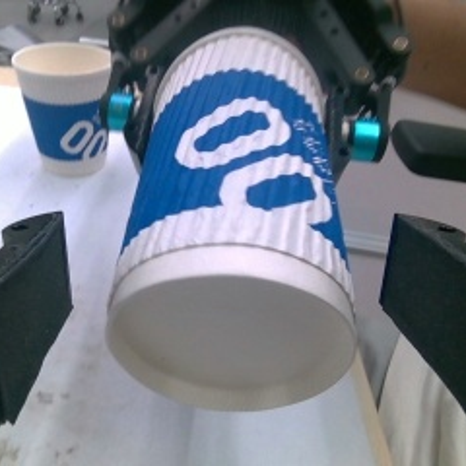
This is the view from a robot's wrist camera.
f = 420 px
Width-wise, the ribbed blue-and-white paper cup at (230,332) comes in at 5.2 cm.
